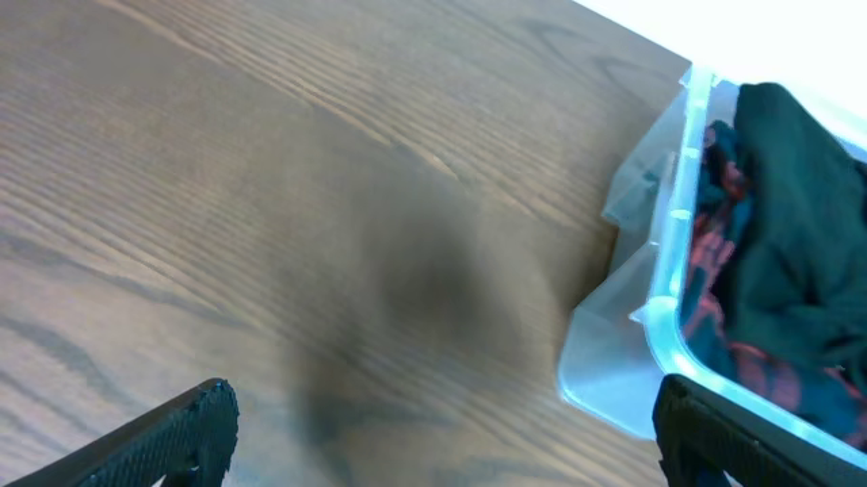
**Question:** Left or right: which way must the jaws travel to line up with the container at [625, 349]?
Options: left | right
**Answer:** right

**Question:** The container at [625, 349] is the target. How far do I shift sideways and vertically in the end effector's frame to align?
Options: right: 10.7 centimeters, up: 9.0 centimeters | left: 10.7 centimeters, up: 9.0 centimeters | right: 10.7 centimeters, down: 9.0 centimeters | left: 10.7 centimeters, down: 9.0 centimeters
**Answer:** right: 10.7 centimeters, down: 9.0 centimeters

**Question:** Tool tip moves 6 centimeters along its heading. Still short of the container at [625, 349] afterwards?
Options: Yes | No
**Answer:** Yes

